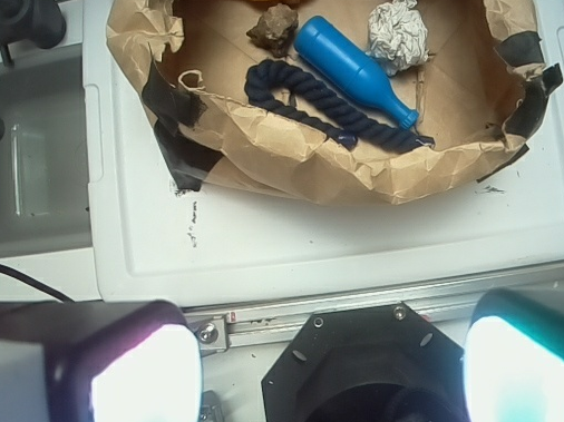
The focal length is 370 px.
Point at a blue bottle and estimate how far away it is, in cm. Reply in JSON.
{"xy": [355, 69], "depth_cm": 27.7}
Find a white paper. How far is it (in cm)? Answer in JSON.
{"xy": [398, 29], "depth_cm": 27.0}
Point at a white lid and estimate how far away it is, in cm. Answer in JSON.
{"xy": [349, 233], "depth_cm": 29.3}
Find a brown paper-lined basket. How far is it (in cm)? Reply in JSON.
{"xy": [315, 160], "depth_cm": 18.6}
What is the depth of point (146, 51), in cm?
19.6
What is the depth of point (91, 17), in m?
0.315
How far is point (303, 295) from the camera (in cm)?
29.5
